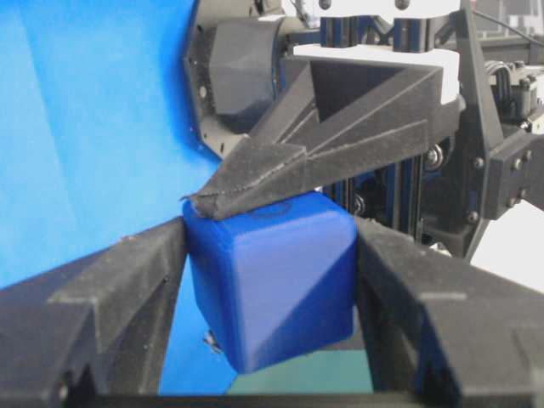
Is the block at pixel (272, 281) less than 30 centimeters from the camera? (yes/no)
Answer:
yes
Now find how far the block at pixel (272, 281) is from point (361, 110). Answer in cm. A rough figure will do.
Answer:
Around 6 centimeters.
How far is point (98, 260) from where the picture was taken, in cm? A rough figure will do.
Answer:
11 centimeters, roughly.
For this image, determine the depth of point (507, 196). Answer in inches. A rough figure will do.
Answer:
The depth is 9 inches.
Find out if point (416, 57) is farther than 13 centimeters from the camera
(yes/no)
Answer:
yes
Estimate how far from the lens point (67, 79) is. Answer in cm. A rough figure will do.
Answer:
Depth: 41 centimeters.
